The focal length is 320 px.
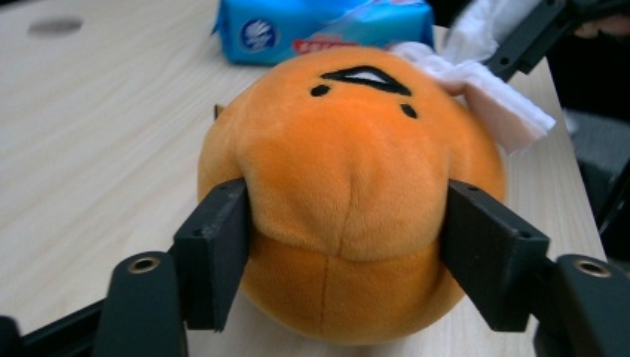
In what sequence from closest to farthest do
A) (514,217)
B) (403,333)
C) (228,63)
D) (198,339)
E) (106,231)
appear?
(514,217)
(403,333)
(198,339)
(106,231)
(228,63)

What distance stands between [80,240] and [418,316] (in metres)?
0.175

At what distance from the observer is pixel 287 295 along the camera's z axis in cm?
8.8

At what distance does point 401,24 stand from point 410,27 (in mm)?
10

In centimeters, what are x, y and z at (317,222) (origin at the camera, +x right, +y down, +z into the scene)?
(0.1, 1.1, 8.0)

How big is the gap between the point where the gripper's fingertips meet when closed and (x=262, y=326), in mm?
78

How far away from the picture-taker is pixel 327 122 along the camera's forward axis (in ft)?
0.275

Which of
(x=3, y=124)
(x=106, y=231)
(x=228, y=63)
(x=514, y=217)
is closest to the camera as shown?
(x=514, y=217)

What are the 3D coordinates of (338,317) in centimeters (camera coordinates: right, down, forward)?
(0.6, 3.7, 8.7)

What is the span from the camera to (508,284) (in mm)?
68

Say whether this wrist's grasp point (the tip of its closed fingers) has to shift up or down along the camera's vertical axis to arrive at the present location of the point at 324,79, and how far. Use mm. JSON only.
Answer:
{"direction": "up", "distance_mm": 38}

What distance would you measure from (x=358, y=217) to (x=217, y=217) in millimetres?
33

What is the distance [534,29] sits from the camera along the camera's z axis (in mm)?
120

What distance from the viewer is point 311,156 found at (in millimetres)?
81

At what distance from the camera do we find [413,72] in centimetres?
10.1

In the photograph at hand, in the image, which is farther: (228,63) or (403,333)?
(228,63)

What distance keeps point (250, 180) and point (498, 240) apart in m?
0.061

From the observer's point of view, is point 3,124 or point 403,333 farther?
point 3,124

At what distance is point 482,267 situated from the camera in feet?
0.245

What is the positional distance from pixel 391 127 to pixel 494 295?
4.6 centimetres

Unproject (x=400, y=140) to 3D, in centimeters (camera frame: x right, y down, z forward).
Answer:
(2.2, -1.0, 8.3)

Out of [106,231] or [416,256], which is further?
[106,231]

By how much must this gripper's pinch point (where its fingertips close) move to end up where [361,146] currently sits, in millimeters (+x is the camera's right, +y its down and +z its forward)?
(2, -16, -33)

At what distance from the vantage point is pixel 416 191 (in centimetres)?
8.1

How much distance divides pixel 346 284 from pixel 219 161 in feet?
0.169

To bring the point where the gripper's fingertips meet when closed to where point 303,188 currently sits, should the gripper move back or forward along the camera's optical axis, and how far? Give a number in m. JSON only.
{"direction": "back", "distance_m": 0.033}

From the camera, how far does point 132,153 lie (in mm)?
220
